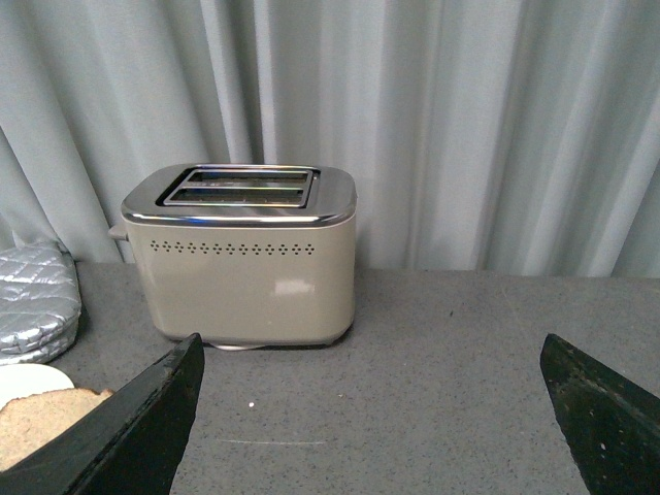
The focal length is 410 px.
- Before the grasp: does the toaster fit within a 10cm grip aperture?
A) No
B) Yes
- A)
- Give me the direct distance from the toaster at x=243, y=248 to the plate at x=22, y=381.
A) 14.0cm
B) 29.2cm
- B)
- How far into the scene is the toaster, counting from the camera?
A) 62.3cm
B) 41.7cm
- B)
